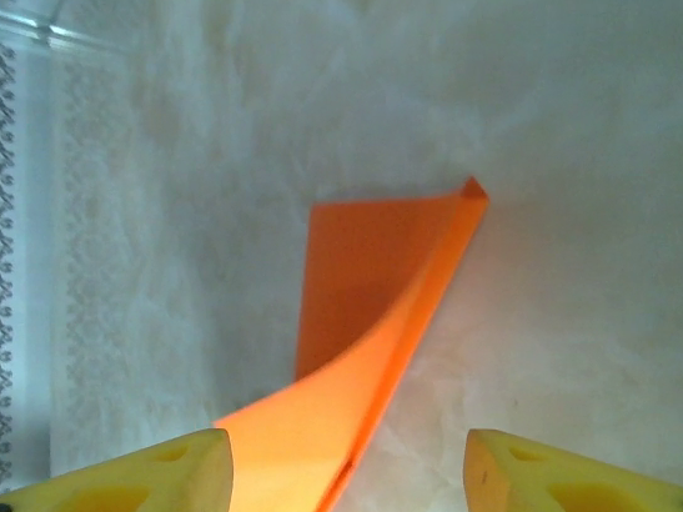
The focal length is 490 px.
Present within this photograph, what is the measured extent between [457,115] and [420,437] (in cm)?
10.4

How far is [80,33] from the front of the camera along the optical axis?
537 millimetres

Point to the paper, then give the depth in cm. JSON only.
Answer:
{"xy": [371, 289], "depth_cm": 17.7}

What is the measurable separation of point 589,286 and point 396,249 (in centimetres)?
6.5

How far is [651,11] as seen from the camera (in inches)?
4.38

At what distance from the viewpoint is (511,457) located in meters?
0.076

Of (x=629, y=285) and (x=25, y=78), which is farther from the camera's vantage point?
(x=25, y=78)

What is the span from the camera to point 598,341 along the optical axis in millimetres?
118

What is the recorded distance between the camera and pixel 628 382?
112 millimetres

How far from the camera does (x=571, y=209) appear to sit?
0.124m

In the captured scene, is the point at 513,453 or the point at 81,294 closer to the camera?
the point at 513,453

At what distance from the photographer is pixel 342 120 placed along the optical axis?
0.194 meters

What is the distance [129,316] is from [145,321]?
0.128 feet

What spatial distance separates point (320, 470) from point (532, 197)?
0.120 meters

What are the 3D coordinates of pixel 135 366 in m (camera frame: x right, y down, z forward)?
(-0.158, 0.085, 0.373)

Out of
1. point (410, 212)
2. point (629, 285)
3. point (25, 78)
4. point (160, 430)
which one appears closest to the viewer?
point (629, 285)

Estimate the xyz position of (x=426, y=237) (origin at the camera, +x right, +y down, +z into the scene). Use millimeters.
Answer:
(27, -6, 158)

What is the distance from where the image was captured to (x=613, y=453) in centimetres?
11.4
